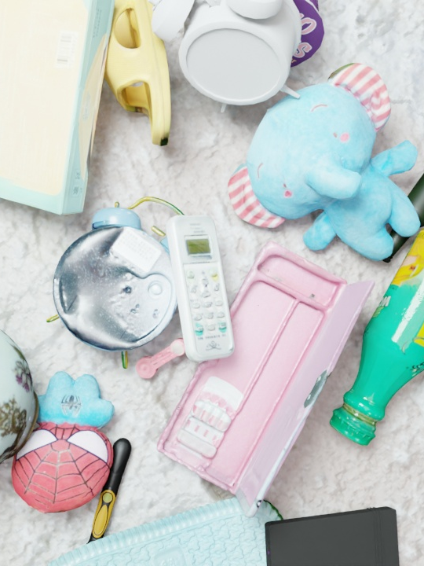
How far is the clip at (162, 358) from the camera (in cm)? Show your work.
Edges: (137, 373), (184, 344)
True size ≈ 5.4 cm
Size in the image = √((184 − 137)² + (373 − 344)²) = 55 px
Focal length ≈ 720 px
Depth = focal length × true size / size in the image = 720 × 5.4 / 55 = 70.7 cm
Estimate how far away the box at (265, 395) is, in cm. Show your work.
Edges: (321, 267), (206, 480)
True size ≈ 22.0 cm
Size in the image = √((321 − 206)² + (480 − 267)²) = 242 px
Depth = focal length × true size / size in the image = 720 × 22.0 / 242 = 65.5 cm
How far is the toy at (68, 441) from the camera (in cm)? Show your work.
Edges: (94, 377), (40, 512)
True size ≈ 13.6 cm
Size in the image = √((94 − 40)² + (512 − 377)²) = 145 px
Depth = focal length × true size / size in the image = 720 × 13.6 / 145 = 67.5 cm
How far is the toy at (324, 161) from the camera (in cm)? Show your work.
Edges: (363, 64), (363, 256)
True size ≈ 17.9 cm
Size in the image = 256 − 64 = 192 px
Depth = focal length × true size / size in the image = 720 × 17.9 / 192 = 67.1 cm
